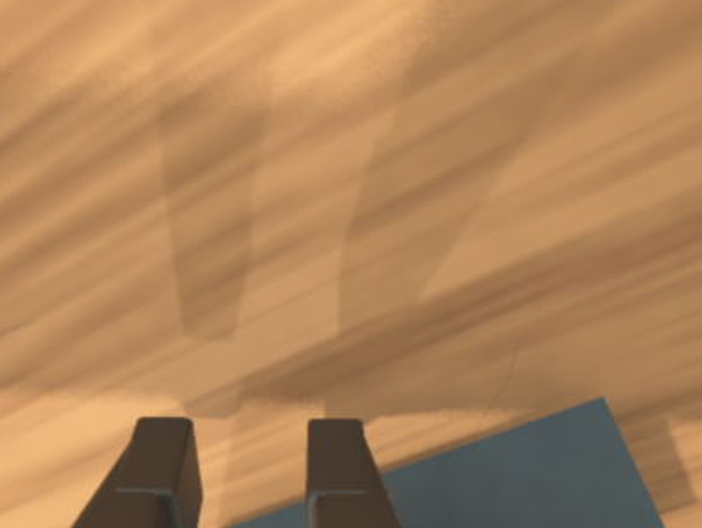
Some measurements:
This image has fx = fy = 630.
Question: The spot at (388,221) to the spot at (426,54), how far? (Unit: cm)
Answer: 2.4cm

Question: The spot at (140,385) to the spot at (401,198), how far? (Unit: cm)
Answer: 5.8cm

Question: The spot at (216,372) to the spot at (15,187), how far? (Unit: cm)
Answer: 4.4cm

